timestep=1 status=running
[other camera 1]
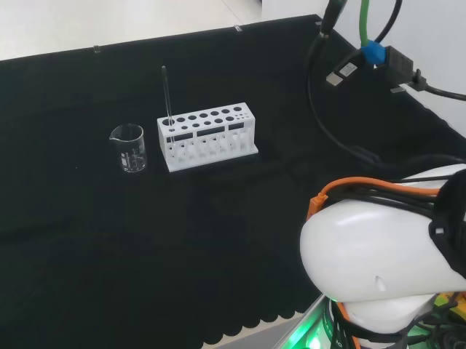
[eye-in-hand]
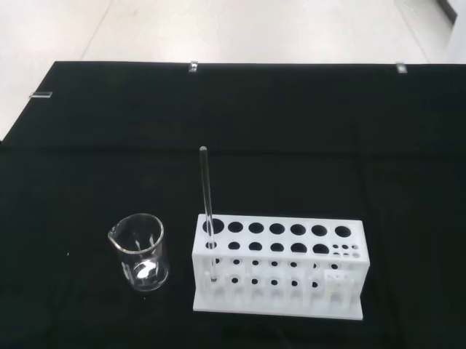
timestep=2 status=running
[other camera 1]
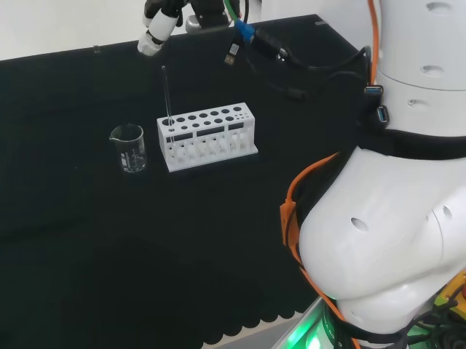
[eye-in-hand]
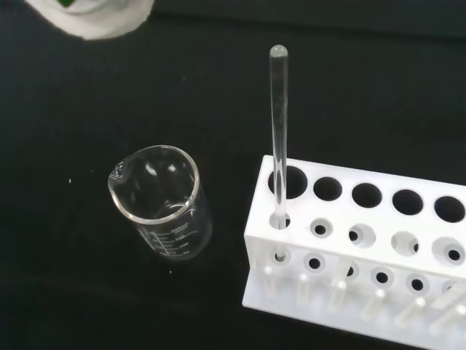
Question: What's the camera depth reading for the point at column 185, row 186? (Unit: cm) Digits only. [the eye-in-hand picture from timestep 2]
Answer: 38.6

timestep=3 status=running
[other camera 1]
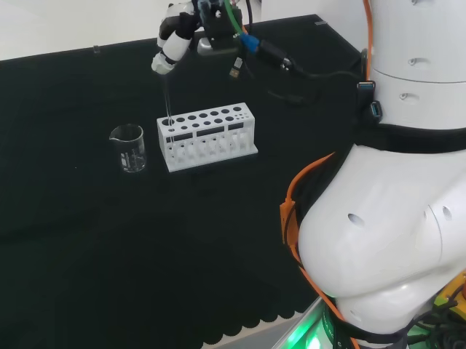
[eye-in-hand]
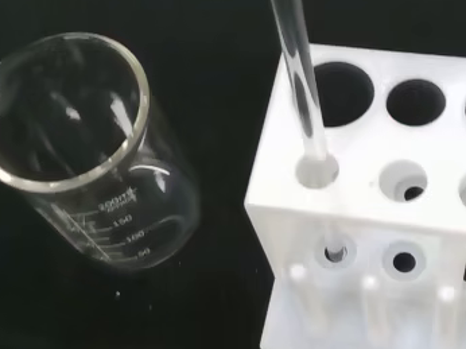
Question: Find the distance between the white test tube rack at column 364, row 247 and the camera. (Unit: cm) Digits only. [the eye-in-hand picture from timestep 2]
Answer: 31.1

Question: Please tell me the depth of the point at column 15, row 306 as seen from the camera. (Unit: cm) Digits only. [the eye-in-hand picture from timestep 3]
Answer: 38.6

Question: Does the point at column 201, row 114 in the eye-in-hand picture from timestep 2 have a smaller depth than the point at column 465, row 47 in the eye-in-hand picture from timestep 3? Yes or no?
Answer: no

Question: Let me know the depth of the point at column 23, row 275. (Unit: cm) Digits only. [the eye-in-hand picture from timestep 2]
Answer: 41.8

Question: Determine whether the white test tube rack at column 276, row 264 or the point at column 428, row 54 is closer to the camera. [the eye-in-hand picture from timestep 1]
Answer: white test tube rack at column 276, row 264

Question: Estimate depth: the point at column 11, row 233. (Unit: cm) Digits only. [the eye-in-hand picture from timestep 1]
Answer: 71.8

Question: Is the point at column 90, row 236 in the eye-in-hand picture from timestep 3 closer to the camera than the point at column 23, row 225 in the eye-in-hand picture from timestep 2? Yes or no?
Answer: yes

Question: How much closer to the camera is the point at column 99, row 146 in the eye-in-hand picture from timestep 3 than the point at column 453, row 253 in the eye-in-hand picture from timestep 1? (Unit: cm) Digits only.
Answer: 31.1

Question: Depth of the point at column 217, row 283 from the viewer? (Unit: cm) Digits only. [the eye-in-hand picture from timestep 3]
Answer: 37.1

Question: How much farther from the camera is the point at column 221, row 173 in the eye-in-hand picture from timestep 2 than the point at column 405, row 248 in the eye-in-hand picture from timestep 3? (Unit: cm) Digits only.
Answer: 9.6

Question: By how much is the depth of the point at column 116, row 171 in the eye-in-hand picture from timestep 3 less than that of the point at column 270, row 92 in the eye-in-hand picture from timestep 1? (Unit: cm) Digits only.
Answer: 70.6

